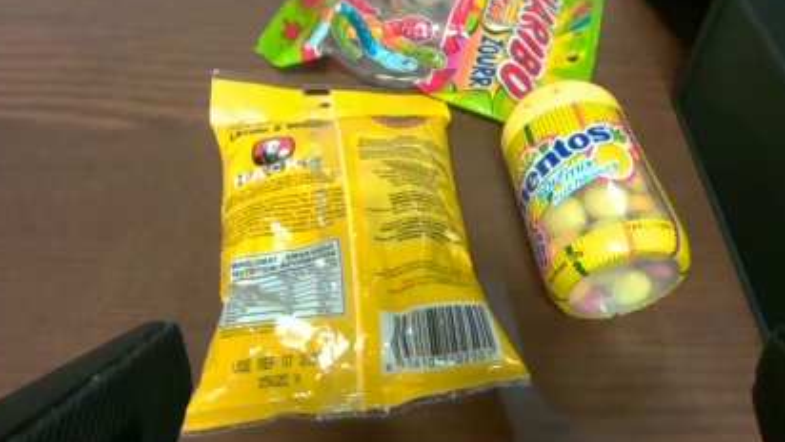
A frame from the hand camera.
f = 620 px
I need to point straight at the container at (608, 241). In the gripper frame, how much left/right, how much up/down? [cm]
It's 4.9 centimeters right and 5.6 centimeters down in the gripper's frame.
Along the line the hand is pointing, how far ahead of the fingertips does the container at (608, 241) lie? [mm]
Roughly 109 millimeters ahead of the tips.
